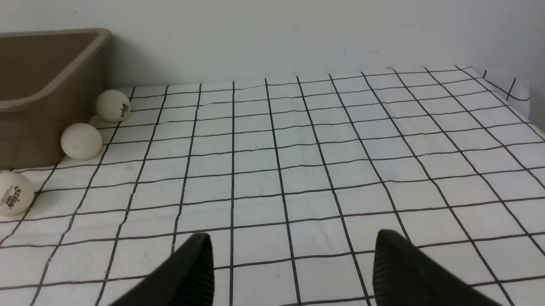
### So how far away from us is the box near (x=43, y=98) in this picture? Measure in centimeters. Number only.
35.8

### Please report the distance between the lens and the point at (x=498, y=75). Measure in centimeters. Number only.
59.3

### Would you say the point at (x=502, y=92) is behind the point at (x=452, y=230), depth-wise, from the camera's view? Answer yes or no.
Yes

